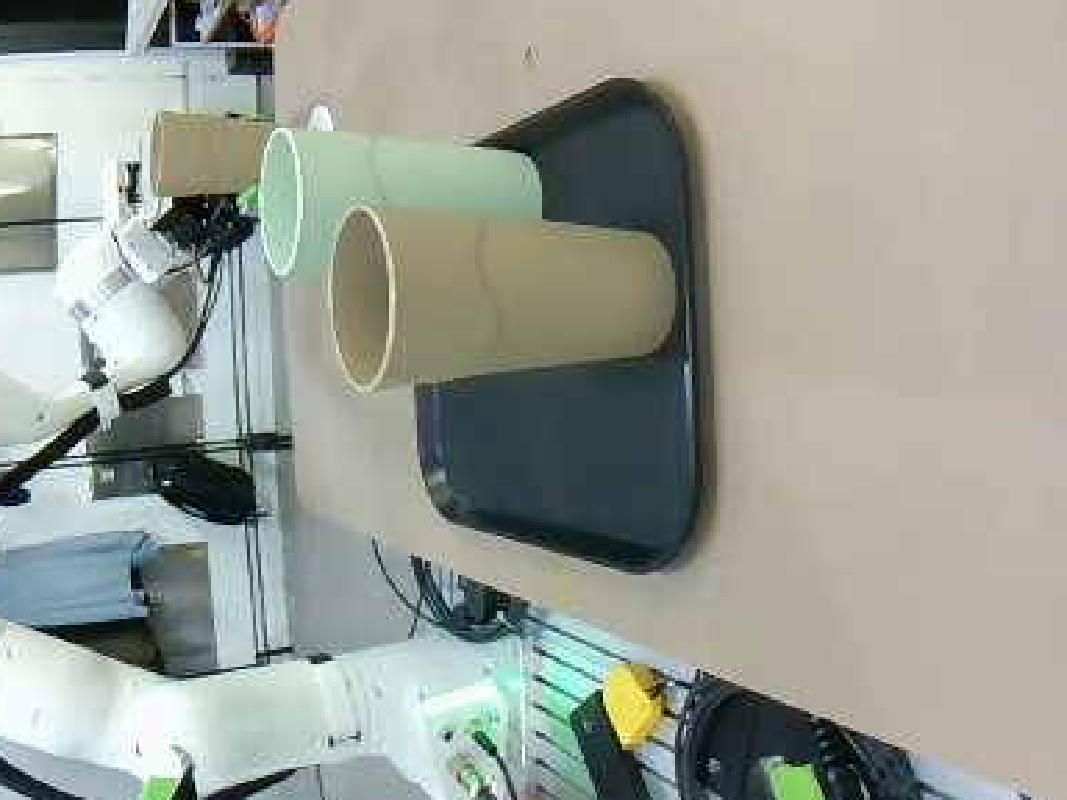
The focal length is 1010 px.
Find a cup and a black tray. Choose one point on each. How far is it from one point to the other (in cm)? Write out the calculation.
Cup: at (437, 293), depth: about 42.4 cm
Black tray: at (573, 459), depth: about 60.2 cm
Difference in the image plane: about 10.0 cm
Depth difference = 60.2 - 42.4 = 17.8 cm
Distance = sqrt(difference in the image plane^2 + depth difference^2) = sqrt(10.0^2 + 17.8^2) = 20.4 cm
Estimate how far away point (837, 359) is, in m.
0.401
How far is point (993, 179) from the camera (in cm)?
31.6
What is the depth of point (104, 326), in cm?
110.3
